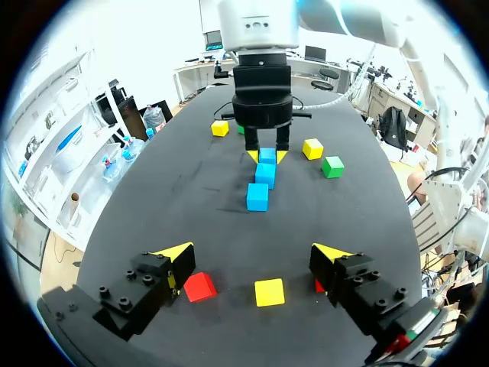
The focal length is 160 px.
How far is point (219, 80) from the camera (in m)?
2.678
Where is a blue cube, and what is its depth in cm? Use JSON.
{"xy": [257, 198], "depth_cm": 22.6}
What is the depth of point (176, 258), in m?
0.081
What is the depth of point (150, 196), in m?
0.273
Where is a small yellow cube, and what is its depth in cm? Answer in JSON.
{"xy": [219, 128], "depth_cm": 35.9}
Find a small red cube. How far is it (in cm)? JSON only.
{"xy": [199, 287], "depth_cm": 15.1}
